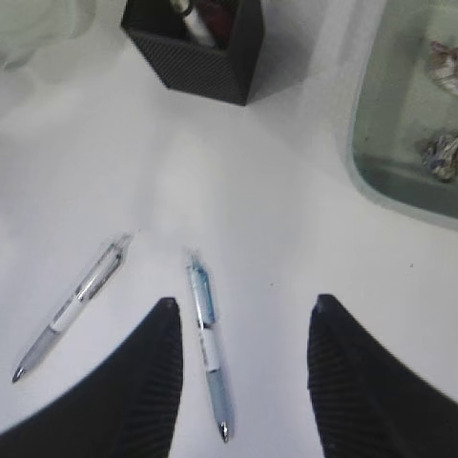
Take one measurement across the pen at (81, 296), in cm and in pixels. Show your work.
Actual size: about 15.1 cm
Edges: (14, 382), (129, 236)
Size in pixels = sqrt((129 - 14)^2 + (382 - 236)^2) = 186 px
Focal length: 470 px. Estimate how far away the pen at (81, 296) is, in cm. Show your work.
Depth = focal length * actual size / size in pixels = 470 * 15.1 / 186 = 38.2 cm
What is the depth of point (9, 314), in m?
0.40
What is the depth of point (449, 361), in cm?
35.5
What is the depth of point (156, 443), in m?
0.09
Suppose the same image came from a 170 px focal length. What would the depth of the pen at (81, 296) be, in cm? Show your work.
Depth = focal length * actual size / size in pixels = 170 * 15.1 / 186 = 13.8 cm
